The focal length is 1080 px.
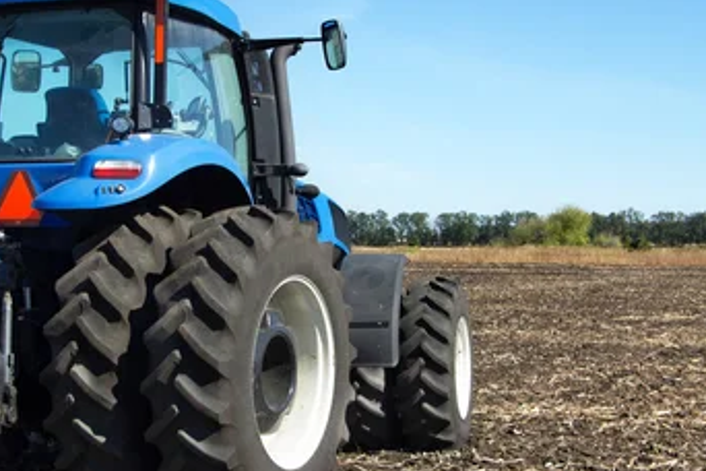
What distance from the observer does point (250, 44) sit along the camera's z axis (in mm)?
6018

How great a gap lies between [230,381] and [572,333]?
431 inches

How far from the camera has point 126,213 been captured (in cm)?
451

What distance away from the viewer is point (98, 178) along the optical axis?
419 cm

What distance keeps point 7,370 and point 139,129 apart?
47.3 inches

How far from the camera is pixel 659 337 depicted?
14.0 meters

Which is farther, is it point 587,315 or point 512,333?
point 587,315

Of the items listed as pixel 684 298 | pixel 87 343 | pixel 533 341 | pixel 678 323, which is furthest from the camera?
pixel 684 298

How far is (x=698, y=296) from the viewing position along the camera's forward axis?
22.8 metres

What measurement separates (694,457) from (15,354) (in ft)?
12.4

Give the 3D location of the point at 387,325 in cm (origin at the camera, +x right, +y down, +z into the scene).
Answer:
(18, 49, 603)

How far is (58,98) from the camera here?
5126 millimetres

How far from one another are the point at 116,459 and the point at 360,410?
7.88ft

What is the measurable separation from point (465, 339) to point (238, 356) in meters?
3.20

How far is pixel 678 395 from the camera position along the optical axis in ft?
28.7

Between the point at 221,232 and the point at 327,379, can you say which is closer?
the point at 221,232

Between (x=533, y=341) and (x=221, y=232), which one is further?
(x=533, y=341)

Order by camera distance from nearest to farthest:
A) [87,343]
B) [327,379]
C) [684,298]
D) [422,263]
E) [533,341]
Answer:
[87,343] < [327,379] < [533,341] < [684,298] < [422,263]

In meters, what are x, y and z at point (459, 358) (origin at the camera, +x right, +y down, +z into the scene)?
(0.67, 0.78, 7.03)

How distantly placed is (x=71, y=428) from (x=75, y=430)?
2cm

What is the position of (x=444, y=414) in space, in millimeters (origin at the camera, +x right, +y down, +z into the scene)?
(521, 1019, 6315)

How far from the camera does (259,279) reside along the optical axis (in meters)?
4.31

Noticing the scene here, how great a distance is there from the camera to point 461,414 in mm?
6628
